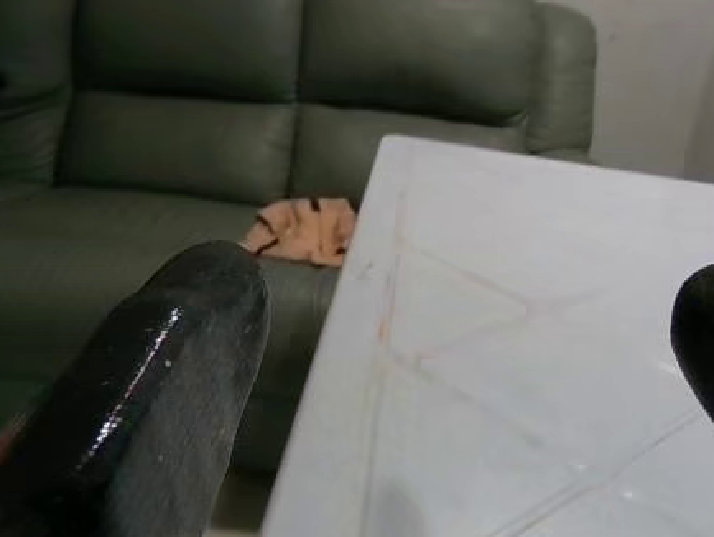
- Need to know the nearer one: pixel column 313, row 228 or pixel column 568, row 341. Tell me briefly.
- Pixel column 568, row 341, by the look of it.
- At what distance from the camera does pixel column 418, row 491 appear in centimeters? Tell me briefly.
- Roughly 27.2 centimetres from the viewpoint.
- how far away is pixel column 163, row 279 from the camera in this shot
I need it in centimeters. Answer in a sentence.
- It's about 8.9 centimetres away.
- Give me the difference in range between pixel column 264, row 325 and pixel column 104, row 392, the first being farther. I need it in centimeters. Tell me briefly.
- About 3.4 centimetres.
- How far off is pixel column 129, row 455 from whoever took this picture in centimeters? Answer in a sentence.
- The camera is 6.3 centimetres from pixel column 129, row 455.
